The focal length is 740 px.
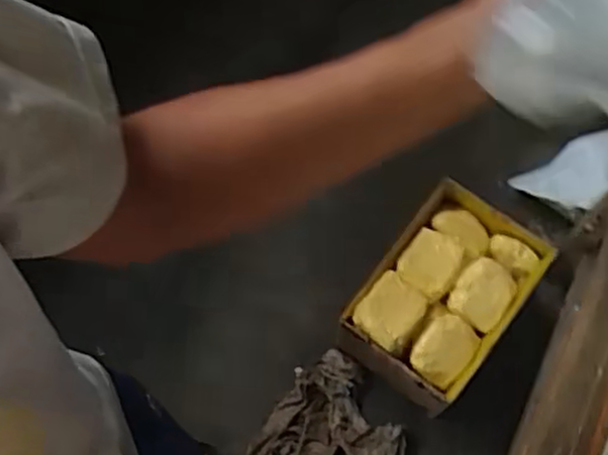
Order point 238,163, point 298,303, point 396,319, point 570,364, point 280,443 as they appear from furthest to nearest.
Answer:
point 298,303 > point 280,443 > point 396,319 > point 570,364 > point 238,163

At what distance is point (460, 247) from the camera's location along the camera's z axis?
1.40m

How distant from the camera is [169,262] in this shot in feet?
5.37

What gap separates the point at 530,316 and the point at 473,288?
22.9cm

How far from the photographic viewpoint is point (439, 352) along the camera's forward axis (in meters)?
1.33

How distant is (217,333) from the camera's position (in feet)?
5.25

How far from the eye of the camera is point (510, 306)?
1.37 meters

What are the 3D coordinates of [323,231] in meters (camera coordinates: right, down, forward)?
(0.044, 0.009, 1.625)

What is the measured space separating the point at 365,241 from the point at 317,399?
0.35 meters

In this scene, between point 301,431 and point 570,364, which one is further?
point 301,431

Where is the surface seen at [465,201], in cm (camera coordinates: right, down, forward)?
(32.2, -5.2, 147.3)

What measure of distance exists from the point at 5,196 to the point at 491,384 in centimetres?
127.6

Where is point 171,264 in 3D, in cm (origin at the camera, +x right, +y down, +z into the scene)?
(-29.2, 8.3, 163.9)

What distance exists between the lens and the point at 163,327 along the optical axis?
1.60 m

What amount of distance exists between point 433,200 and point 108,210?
1.10 meters

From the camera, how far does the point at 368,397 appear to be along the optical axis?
57.98 inches

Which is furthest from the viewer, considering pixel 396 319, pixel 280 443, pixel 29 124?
pixel 280 443

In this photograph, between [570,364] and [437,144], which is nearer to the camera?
[570,364]

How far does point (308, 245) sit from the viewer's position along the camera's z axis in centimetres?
162.9

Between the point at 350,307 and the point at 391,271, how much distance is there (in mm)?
103

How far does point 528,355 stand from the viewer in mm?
1477

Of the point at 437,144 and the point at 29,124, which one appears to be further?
the point at 437,144

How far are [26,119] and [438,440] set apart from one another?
1.24 metres
